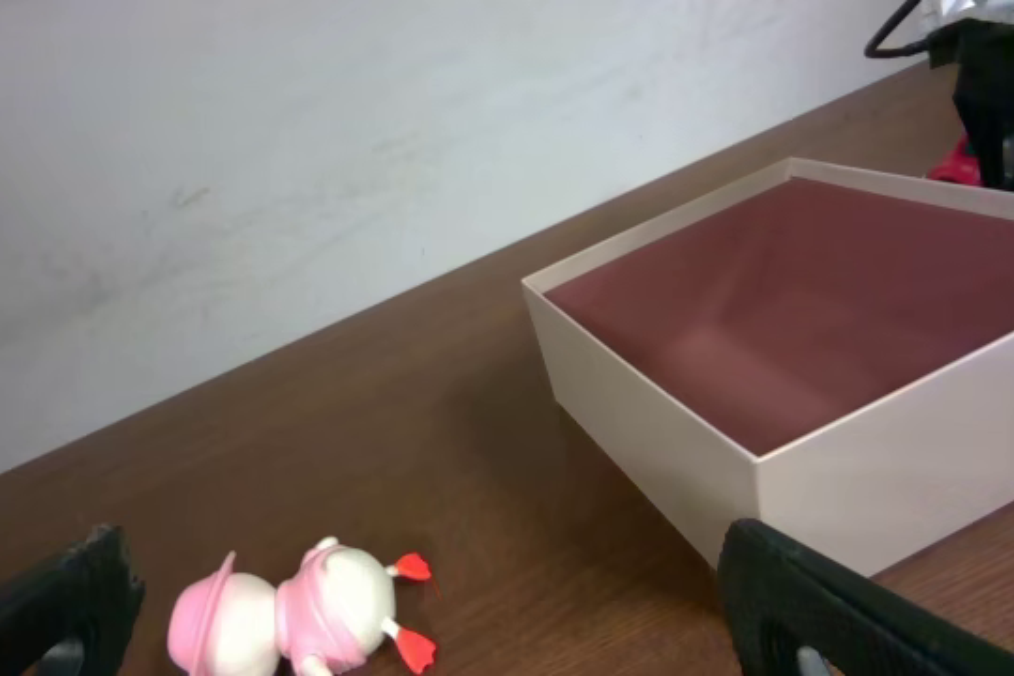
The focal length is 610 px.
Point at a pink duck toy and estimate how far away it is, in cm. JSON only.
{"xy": [316, 622], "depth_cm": 26.9}
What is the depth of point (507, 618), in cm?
28.1
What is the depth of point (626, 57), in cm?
61.4
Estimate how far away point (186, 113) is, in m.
0.53
